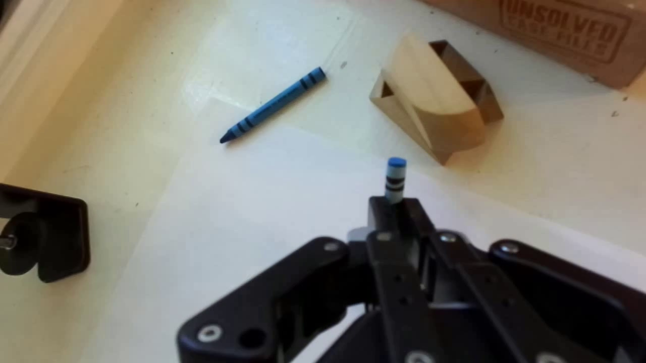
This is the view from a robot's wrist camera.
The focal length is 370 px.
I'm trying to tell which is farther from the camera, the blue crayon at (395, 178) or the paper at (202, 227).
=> That's the paper.
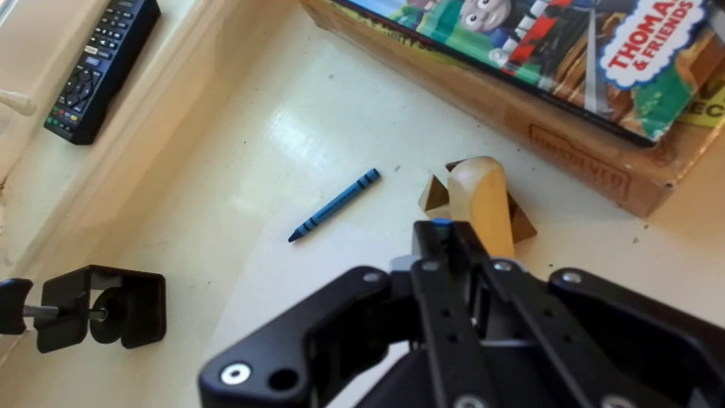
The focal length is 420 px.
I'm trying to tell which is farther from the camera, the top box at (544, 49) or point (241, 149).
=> That's point (241, 149).
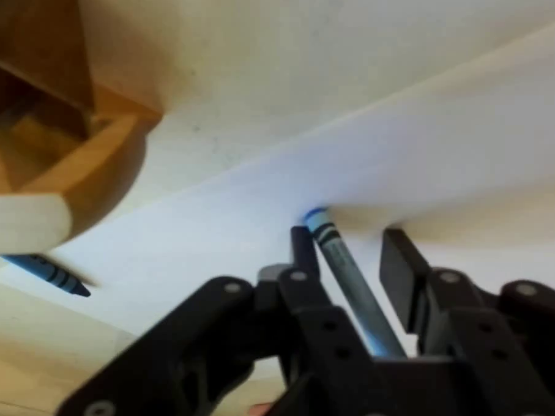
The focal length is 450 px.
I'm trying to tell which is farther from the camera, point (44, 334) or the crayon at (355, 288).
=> That's point (44, 334).
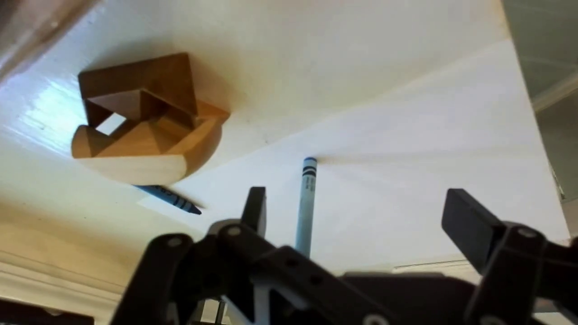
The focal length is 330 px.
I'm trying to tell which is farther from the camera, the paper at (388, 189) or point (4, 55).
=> That's the paper at (388, 189).
